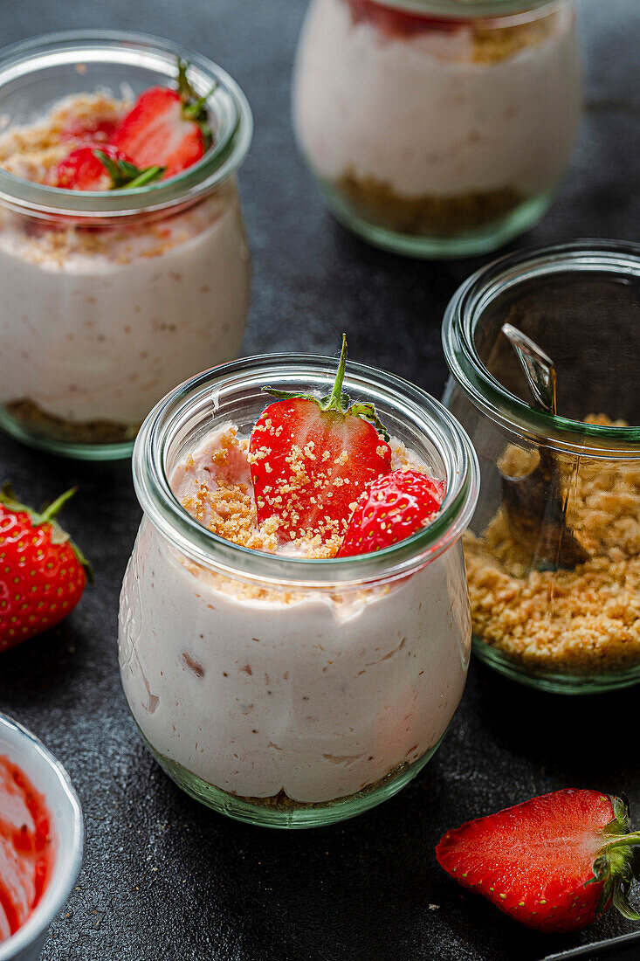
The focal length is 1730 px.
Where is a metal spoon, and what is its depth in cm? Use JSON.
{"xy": [544, 480], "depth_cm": 37.8}
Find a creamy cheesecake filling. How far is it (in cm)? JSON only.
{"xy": [285, 655], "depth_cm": 32.5}
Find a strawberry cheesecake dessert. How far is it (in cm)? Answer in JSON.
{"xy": [296, 587], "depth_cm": 32.1}
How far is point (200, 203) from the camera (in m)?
0.420
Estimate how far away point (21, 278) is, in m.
0.411
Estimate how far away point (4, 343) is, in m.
0.423
